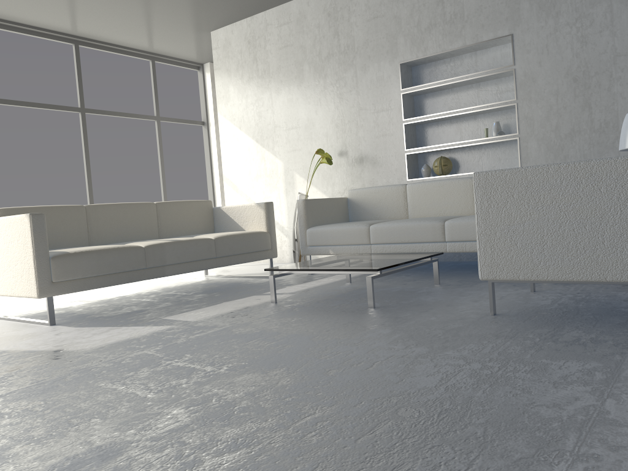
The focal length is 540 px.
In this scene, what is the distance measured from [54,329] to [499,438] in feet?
7.70

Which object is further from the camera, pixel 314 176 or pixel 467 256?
pixel 314 176

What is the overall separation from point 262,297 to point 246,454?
2157 millimetres

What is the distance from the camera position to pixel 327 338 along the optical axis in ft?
6.82

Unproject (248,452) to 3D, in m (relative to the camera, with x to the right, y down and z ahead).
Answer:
(-0.14, 0.45, 1.13)

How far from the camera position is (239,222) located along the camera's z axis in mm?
4376

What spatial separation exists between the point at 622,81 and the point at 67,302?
400 centimetres

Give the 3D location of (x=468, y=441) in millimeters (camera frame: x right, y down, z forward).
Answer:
(311, 415, 1093)

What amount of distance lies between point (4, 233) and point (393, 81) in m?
3.14

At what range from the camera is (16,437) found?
1307 mm

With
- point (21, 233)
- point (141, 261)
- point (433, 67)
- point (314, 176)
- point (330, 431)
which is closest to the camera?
point (330, 431)

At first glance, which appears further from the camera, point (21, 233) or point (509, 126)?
point (509, 126)

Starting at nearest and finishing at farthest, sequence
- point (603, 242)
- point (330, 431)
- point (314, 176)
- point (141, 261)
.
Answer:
1. point (330, 431)
2. point (603, 242)
3. point (141, 261)
4. point (314, 176)

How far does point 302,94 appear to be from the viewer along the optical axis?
5180 millimetres

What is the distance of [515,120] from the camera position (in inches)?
166

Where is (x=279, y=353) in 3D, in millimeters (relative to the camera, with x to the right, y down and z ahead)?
(-121, 414, 1906)

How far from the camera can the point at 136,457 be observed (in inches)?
44.9

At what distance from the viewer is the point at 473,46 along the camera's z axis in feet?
13.9

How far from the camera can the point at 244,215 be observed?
14.2 ft

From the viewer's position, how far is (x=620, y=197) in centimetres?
188

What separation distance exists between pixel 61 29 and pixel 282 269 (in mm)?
4082

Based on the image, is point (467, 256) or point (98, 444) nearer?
point (98, 444)

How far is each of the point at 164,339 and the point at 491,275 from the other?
1.37 metres
